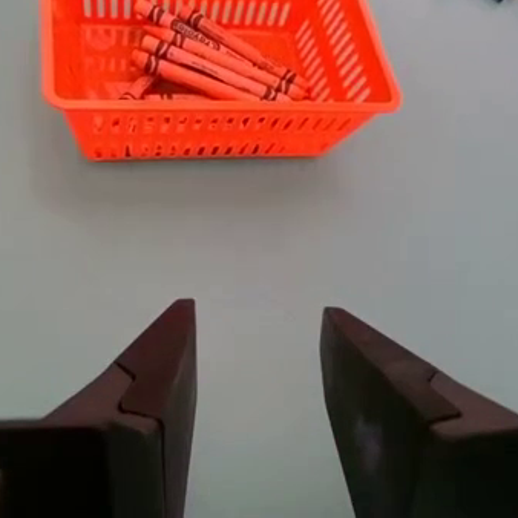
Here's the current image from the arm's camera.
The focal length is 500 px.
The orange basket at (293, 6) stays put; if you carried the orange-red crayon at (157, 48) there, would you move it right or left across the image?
Right
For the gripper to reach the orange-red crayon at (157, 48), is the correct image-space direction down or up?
Up
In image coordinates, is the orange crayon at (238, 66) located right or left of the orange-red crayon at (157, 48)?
Right
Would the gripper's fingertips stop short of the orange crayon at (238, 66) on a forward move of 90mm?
Yep
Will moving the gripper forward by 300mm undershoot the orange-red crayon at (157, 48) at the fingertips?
Nope
